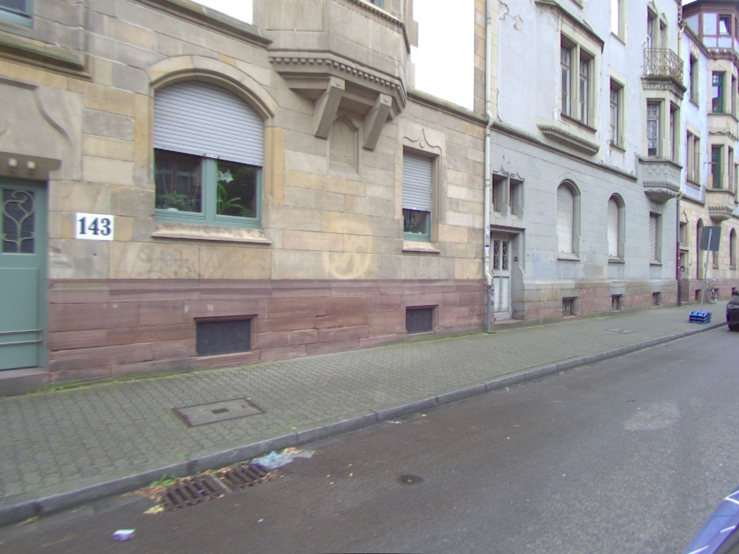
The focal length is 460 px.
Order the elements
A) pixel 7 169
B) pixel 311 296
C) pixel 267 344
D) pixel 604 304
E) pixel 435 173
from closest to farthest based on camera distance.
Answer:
pixel 7 169 → pixel 267 344 → pixel 311 296 → pixel 435 173 → pixel 604 304

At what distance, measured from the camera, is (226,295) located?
253 inches

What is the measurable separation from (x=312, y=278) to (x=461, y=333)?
12.8 feet

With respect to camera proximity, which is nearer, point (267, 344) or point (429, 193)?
point (267, 344)

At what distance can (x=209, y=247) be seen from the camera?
630cm

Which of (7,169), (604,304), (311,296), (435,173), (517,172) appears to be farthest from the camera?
(604,304)

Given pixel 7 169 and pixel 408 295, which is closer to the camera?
pixel 7 169

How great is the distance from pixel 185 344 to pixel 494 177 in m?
8.12

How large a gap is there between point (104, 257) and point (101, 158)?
3.72 ft

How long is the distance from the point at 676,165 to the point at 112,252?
19.0 metres

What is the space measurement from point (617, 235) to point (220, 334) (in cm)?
1407

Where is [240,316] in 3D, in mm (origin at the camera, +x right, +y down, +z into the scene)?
(-1850, 537, 6574)

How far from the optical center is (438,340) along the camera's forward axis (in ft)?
29.6

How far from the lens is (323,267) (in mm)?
7545

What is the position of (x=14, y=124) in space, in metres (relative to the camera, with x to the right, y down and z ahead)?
(-3.84, -1.59, 4.95)

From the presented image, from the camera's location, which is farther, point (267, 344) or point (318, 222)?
point (318, 222)

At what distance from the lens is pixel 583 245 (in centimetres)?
1392

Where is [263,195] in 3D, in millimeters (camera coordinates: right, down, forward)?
(-1620, -1204, 7009)

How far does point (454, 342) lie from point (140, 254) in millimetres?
5684

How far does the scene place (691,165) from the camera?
2083 centimetres

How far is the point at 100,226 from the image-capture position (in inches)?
216

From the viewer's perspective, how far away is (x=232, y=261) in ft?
21.4

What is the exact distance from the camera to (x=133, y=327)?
5641mm
